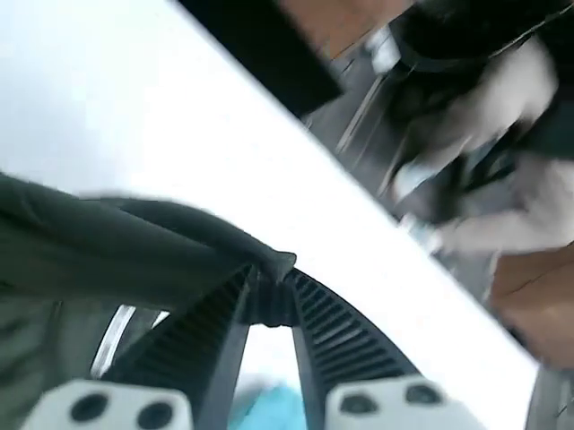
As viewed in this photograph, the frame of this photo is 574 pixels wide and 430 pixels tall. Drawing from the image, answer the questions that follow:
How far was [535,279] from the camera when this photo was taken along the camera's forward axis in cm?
174.1

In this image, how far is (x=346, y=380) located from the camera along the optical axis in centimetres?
8.4

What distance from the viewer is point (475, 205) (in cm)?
196.1

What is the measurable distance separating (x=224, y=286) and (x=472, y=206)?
6.611 ft

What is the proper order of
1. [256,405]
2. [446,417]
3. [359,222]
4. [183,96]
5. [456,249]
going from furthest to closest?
[456,249] → [359,222] → [183,96] → [256,405] → [446,417]

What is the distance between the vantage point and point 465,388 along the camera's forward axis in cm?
45.3

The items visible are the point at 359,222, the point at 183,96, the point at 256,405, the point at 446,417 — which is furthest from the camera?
the point at 359,222

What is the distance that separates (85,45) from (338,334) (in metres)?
0.308

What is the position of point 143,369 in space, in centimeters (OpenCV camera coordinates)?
(-3.2, 3.2, 8.5)

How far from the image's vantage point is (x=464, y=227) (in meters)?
1.600

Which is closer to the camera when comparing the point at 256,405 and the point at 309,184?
the point at 256,405

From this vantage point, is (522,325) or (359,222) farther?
(522,325)

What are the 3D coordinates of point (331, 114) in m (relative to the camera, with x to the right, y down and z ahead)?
(0.137, -0.384, 1.533)

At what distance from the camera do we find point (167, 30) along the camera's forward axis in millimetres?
348

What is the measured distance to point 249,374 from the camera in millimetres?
315

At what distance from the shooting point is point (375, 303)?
407 millimetres

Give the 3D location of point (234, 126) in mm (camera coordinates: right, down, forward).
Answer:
(-54, -80, 363)

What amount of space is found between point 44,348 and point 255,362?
0.148 m

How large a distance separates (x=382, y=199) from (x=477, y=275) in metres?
0.636

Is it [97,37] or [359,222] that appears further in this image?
[359,222]

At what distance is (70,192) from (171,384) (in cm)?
23.6

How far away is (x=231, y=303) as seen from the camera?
0.112m

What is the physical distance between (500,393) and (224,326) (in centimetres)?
50.4
